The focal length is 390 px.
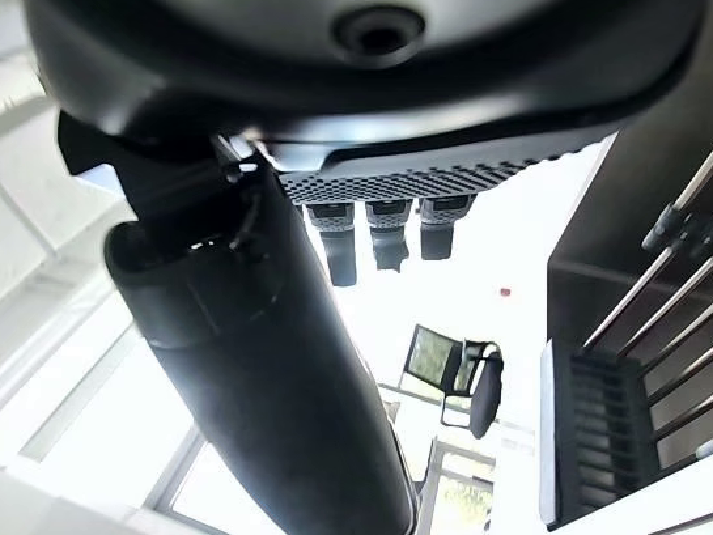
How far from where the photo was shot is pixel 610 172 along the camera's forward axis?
0.46 m

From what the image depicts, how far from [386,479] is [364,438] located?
0.053 ft

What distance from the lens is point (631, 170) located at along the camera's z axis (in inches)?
17.83

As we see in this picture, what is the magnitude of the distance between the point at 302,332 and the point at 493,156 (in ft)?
0.14

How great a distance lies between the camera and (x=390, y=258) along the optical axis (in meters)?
0.20

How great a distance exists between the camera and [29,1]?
40 mm

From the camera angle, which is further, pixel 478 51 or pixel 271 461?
pixel 271 461

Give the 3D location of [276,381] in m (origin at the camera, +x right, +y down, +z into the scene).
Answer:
(-0.014, 0.020, 0.067)

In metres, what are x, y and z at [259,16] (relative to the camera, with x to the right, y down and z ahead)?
(-0.010, -0.025, 0.042)

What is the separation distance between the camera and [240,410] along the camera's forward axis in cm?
6.8

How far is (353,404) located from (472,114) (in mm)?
52

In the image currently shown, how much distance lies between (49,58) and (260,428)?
0.202ft

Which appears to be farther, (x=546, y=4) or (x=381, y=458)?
(x=381, y=458)

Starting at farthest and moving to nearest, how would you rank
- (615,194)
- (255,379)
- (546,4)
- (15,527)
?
1. (15,527)
2. (615,194)
3. (255,379)
4. (546,4)

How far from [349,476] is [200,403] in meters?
0.04

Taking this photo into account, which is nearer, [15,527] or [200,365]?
[200,365]

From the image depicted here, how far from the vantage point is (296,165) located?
6.4 cm

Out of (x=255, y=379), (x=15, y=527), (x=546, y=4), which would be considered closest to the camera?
(x=546, y=4)

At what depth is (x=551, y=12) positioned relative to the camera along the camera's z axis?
0.147 ft

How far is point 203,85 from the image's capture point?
0.150ft

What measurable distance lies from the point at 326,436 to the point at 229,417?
18 millimetres

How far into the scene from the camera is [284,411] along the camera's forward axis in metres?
0.07

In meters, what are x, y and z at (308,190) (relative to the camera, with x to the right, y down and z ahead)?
(-0.012, -0.019, 0.100)
